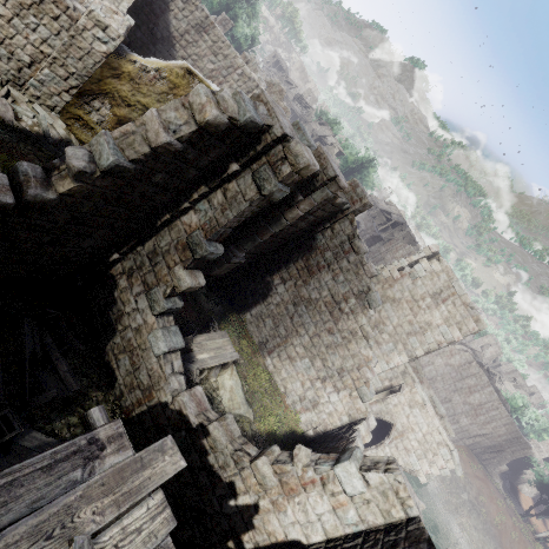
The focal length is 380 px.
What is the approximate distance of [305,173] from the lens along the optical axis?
30.4ft

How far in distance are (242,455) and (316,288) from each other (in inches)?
392

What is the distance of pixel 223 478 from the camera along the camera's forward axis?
9459 millimetres

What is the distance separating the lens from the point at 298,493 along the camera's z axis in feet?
28.5

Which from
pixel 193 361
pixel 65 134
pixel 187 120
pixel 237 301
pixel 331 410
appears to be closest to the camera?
pixel 187 120

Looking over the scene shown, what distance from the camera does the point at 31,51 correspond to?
1334 cm

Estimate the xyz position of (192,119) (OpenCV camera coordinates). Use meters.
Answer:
(-1.65, -3.12, 7.51)

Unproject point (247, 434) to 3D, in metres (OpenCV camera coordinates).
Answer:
(-1.05, 6.26, 14.88)

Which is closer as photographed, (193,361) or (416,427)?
(193,361)

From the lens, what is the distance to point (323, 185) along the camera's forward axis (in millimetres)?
12909

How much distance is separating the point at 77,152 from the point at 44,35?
9.53 m

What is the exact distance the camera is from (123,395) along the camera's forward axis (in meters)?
10.7

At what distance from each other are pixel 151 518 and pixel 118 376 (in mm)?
8067

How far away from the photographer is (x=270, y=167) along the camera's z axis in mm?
9076

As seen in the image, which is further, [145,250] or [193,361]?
[193,361]

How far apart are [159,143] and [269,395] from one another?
13.3 metres

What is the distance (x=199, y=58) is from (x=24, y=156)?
14.2 metres

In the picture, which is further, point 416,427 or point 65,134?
point 416,427

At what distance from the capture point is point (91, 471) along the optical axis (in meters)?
3.30

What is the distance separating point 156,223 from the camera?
32.8 feet

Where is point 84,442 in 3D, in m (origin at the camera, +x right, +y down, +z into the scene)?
(-1.72, 1.51, 3.39)

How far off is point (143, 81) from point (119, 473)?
15.0 metres

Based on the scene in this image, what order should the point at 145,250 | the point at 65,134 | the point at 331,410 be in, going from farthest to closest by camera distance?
the point at 331,410 → the point at 65,134 → the point at 145,250
